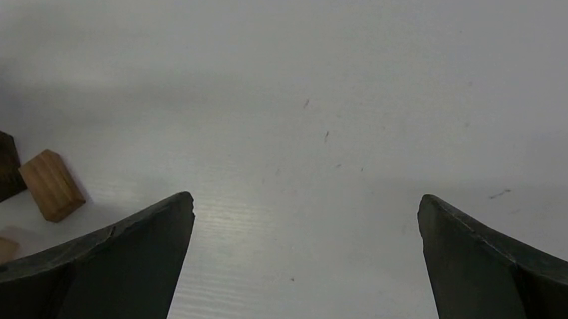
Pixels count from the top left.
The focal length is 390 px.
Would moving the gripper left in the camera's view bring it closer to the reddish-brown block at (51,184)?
yes
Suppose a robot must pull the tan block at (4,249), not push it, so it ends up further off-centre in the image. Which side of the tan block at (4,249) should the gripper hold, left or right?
left
